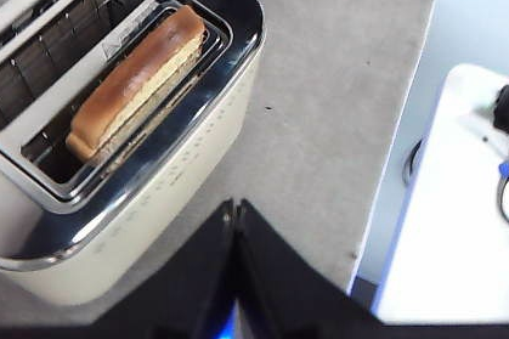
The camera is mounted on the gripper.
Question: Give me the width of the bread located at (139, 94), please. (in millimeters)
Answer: Something like 35 mm.

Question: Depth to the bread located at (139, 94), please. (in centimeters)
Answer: It's 33.0 cm away.

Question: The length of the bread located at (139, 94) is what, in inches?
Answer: 4.5 in.

